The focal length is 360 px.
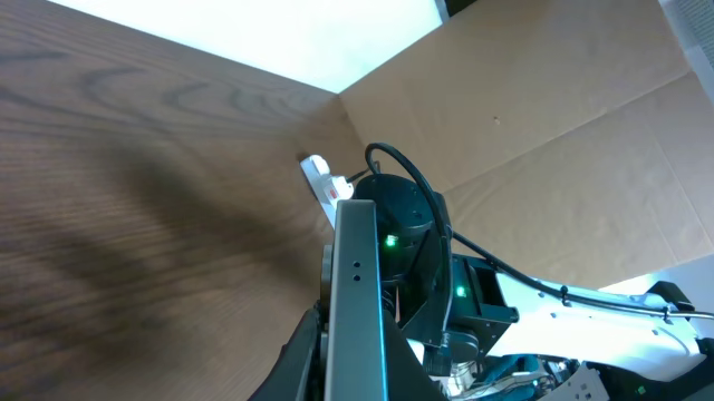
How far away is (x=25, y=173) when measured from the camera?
0.284m

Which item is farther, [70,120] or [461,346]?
[70,120]

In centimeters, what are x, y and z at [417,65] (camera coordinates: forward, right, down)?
(100.9, 16.1, -37.8)

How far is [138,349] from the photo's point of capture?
298 millimetres

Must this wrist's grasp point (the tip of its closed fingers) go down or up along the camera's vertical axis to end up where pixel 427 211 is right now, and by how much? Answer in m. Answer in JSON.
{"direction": "up", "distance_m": 0.027}

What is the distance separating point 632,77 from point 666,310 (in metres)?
0.750

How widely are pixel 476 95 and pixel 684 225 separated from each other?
581 mm

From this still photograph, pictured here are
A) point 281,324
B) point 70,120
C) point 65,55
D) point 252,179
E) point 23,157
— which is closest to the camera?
point 23,157

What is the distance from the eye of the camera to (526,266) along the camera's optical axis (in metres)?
0.994

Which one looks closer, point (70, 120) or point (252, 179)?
point (70, 120)

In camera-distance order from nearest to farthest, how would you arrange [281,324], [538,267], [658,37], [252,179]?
[281,324] < [252,179] < [658,37] < [538,267]

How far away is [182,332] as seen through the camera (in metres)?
0.338

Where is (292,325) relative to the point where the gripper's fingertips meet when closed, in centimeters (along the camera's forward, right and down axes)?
(38.1, -8.7, 13.1)

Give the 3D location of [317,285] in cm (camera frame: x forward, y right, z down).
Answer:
(56.6, -6.6, 13.3)

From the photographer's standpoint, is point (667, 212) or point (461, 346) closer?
point (461, 346)

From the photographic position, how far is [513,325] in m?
0.265

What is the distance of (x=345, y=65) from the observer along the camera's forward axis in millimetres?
936

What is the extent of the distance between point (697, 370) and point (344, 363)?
37.0cm

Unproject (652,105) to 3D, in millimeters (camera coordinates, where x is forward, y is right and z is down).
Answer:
(831, 677, -221)

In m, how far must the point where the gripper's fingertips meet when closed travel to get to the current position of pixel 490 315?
0.196

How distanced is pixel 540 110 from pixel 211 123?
2.593ft

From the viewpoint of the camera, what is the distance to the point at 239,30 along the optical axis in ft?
1.925

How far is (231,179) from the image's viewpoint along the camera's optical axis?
0.500m

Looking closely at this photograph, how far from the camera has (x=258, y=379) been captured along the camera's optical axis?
38.8 centimetres

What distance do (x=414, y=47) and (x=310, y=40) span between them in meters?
0.383

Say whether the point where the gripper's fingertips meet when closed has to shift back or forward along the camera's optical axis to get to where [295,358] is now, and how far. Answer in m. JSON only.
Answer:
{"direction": "back", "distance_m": 0.027}

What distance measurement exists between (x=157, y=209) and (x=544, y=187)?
2.953 ft
